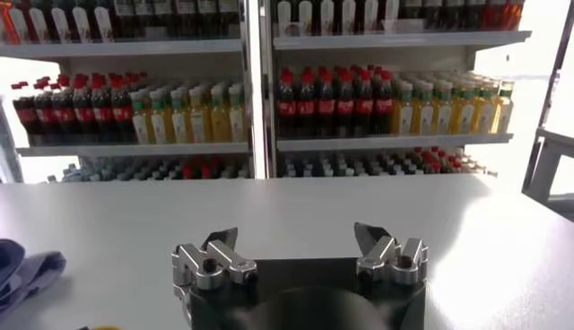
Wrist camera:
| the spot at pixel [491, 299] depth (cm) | 30.1 |
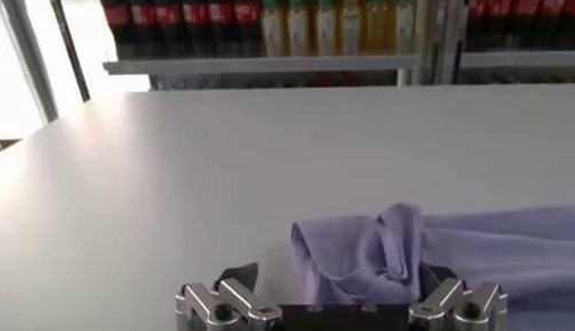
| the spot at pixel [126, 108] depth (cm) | 52.6 |
